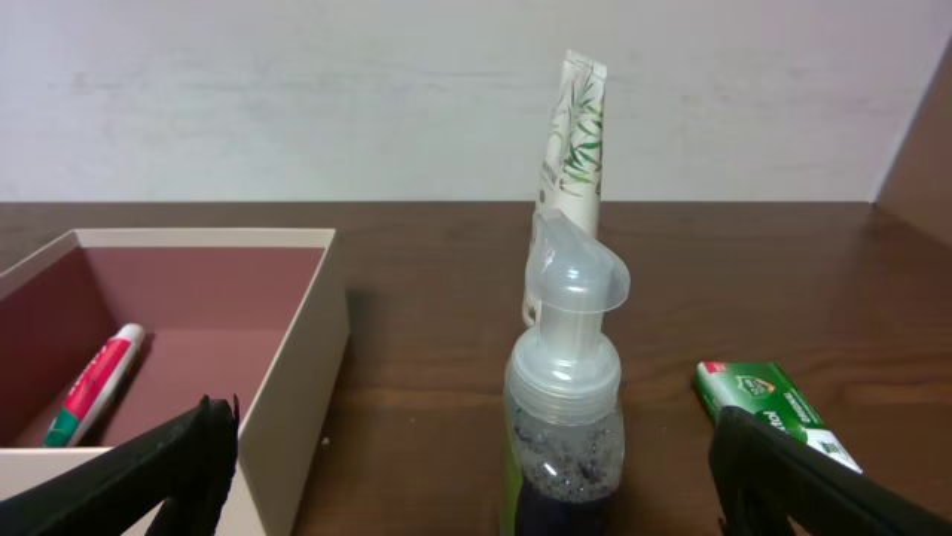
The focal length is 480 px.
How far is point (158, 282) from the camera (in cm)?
35.7
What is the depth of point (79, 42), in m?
0.514
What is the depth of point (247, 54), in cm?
52.3
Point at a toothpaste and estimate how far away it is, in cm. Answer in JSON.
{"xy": [94, 387], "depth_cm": 30.4}
